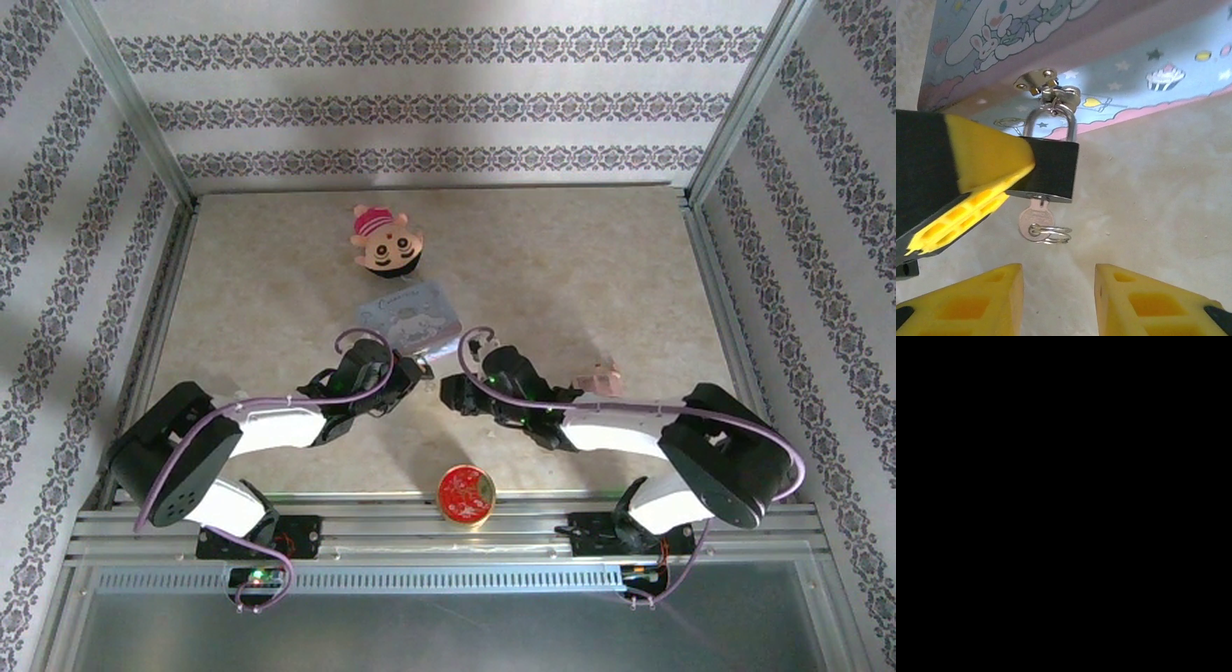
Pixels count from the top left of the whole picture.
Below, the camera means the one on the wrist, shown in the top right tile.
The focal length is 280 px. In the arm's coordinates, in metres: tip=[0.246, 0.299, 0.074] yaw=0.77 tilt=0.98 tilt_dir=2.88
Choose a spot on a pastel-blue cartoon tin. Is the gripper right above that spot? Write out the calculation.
Pastel-blue cartoon tin: pixel (1163, 64)
Where the gripper would land: (1137, 271)
Gap right in the picture ≈ 0.038 m
Gap up in the picture ≈ 0.083 m
Picture right, in the arm's axes = (cos(yaw), sin(yaw)) = (cos(0.77), sin(0.77)) = (0.718, 0.696)
Picture up, in the arm's axes = (-sin(yaw), cos(yaw)) = (-0.696, 0.718)
Move = gap right × picture right + gap up × picture up = 0.038 × (0.718, 0.696) + 0.083 × (-0.696, 0.718) = (-0.030, 0.086) m
Target = tip + move = (0.246, 0.299) + (-0.030, 0.086) = (0.216, 0.385) m
Length of the move = √((-0.030)² + 0.086²) = 0.091 m
Lined up (within 0.02 m)? 0.091 ≥ 0.02, so no
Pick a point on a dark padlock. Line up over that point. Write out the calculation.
Dark padlock: pixel (1056, 168)
Where the gripper would land: (1137, 271)
Gap right in the picture ≈ -0.013 m
Gap up in the picture ≈ 0.045 m
Picture right, in the arm's axes = (cos(yaw), sin(yaw)) = (cos(0.77), sin(0.77)) = (0.718, 0.696)
Picture up, in the arm's axes = (-sin(yaw), cos(yaw)) = (-0.696, 0.718)
Move = gap right × picture right + gap up × picture up = -0.013 × (0.718, 0.696) + 0.045 × (-0.696, 0.718) = (-0.041, 0.023) m
Target = tip + move = (0.246, 0.299) + (-0.041, 0.023) = (0.205, 0.322) m
Length of the move = √((-0.041)² + 0.023²) = 0.047 m
Already lined up (within 0.02 m)? 0.047 ≥ 0.02, so no
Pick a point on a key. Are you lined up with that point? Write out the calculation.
Key: pixel (1035, 218)
Where the gripper would land: (1137, 271)
Gap right in the picture ≈ -0.026 m
Gap up in the picture ≈ 0.024 m
Picture right, in the arm's axes = (cos(yaw), sin(yaw)) = (cos(0.77), sin(0.77)) = (0.718, 0.696)
Picture up, in the arm's axes = (-sin(yaw), cos(yaw)) = (-0.696, 0.718)
Move = gap right × picture right + gap up × picture up = -0.026 × (0.718, 0.696) + 0.024 × (-0.696, 0.718) = (-0.035, -0.001) m
Target = tip + move = (0.246, 0.299) + (-0.035, -0.001) = (0.211, 0.298) m
Length of the move = √((-0.035)² + (-0.001)²) = 0.035 m
Lined up (within 0.02 m)? 0.035 ≥ 0.02, so no
